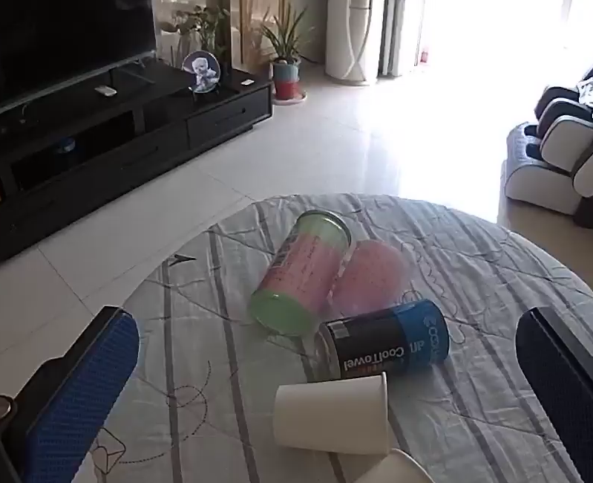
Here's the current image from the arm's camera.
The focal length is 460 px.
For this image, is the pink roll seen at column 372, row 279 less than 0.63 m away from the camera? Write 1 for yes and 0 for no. 1
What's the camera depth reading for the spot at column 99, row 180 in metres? 1.70 m
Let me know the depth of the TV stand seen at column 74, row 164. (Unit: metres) 1.60 m
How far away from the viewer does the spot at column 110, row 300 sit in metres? 1.42 m
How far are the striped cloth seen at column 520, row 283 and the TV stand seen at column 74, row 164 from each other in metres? 1.61 m
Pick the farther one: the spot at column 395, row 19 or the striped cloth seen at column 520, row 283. the spot at column 395, row 19
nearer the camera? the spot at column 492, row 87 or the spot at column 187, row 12 the spot at column 187, row 12
